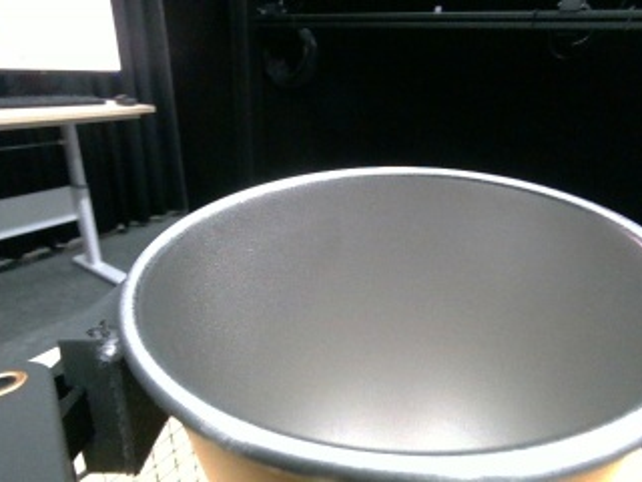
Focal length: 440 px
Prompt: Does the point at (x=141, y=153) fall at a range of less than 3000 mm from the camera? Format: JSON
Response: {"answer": true}

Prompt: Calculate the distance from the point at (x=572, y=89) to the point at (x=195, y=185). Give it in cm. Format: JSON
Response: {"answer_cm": 118.4}

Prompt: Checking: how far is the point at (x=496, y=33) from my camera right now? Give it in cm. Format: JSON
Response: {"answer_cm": 104.7}

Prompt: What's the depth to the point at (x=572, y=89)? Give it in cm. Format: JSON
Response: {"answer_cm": 97.8}

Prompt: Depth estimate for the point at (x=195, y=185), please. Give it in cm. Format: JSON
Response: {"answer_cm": 155.2}

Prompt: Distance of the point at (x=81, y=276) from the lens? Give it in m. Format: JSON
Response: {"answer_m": 1.934}

